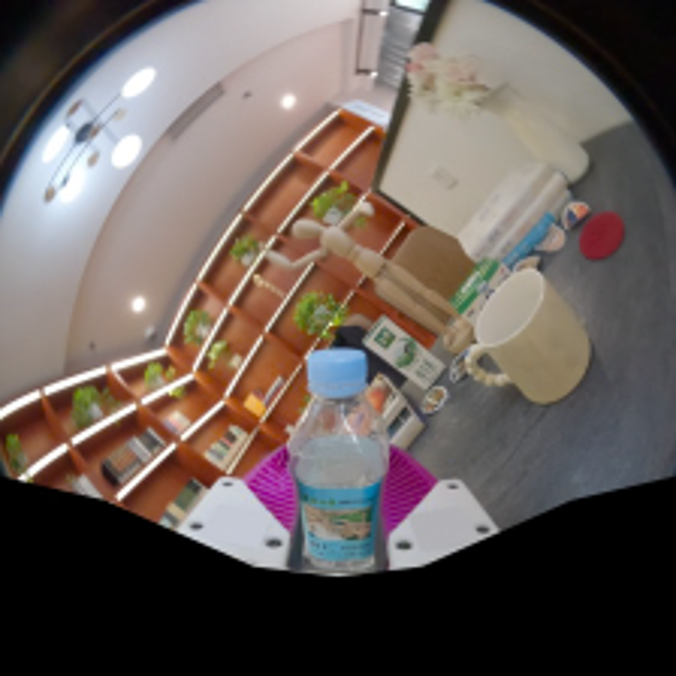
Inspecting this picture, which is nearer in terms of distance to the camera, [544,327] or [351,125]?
[544,327]

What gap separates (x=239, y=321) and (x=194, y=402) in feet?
3.28

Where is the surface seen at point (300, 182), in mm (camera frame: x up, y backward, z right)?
(1573, -2346, -403)

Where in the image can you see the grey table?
(574,454)

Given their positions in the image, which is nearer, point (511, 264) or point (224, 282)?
point (511, 264)

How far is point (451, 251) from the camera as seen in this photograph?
97.0cm

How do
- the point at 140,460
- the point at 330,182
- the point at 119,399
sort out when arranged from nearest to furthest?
the point at 140,460
the point at 119,399
the point at 330,182

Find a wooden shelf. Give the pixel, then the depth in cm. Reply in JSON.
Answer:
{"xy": [212, 318], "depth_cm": 241.3}

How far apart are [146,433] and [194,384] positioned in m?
1.15

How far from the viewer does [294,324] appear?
8.172 ft

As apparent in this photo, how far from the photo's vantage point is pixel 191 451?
1599 mm

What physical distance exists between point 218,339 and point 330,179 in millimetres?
1970

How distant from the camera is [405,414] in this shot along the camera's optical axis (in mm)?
366

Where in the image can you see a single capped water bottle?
(342, 460)

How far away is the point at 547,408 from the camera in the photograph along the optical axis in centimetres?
16.6

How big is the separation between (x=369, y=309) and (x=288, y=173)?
166.1 centimetres

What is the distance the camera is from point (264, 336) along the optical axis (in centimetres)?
235.5

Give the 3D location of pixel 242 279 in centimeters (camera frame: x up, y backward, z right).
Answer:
(53.1, -228.5, -89.3)

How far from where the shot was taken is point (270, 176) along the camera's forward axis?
2155 millimetres

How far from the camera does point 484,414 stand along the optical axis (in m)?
0.25
